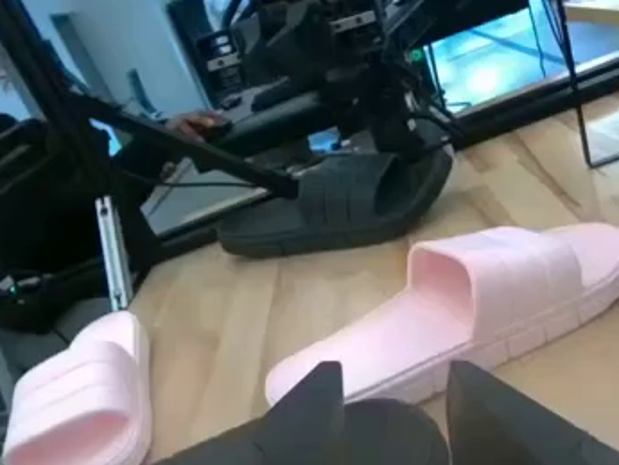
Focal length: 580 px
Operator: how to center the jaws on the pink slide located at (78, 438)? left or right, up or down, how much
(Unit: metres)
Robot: Jog 0.195 m left and 0.185 m down.
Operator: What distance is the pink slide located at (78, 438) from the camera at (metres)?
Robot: Estimated at 0.394 m.
